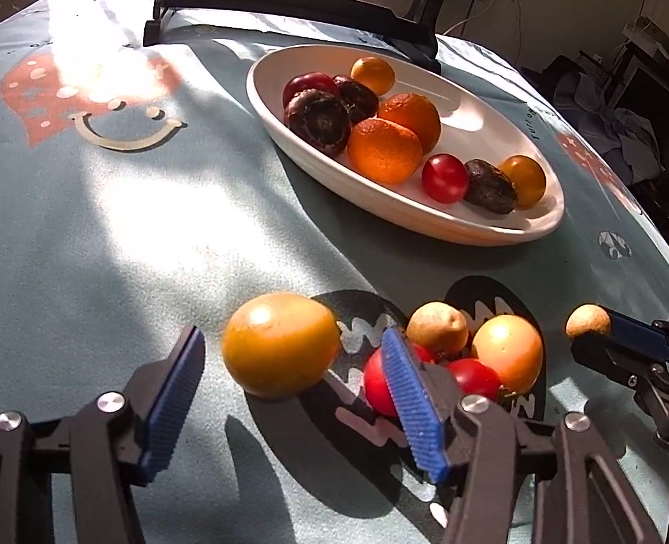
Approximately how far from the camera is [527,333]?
0.15 meters

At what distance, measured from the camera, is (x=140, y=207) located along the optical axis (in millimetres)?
167

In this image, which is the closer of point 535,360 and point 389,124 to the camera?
point 535,360

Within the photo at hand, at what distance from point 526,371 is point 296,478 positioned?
108 millimetres

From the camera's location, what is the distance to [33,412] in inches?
3.77

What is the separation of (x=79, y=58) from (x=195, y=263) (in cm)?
25.2

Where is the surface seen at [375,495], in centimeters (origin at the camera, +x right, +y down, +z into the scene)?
(1.8, 8.6, 12.3)

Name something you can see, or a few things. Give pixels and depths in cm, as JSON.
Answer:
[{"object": "yellow fruit", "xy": [281, 345], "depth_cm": 11.7}]

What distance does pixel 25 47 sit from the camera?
0.21 meters

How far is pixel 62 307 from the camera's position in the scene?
12.3 cm

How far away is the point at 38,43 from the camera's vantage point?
0.23 metres

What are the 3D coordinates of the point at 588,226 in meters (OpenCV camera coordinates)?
(0.246, -0.036, 0.292)

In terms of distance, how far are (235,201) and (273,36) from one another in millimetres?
295

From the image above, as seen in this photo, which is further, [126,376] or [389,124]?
[389,124]

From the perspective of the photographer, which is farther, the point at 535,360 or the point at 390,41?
the point at 390,41

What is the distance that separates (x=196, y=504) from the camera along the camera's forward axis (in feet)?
0.34

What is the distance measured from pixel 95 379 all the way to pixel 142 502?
0.05 m

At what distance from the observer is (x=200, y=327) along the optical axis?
0.14m
